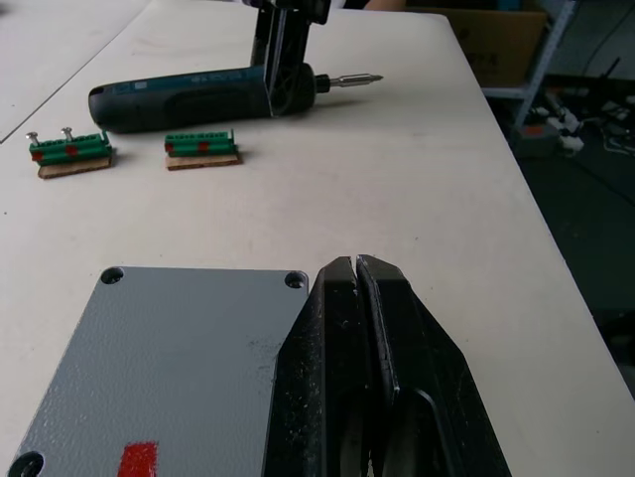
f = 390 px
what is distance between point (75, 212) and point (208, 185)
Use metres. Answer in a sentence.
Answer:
The distance separating point (75, 212) and point (208, 185) is roughly 0.082 meters.
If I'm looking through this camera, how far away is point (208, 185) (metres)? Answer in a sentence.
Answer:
In camera coordinates, point (208, 185) has a depth of 0.260 meters.
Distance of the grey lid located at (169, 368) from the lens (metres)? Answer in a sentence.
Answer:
The depth of the grey lid located at (169, 368) is 0.117 meters.
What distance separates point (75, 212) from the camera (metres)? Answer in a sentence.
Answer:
The depth of point (75, 212) is 0.239 meters.
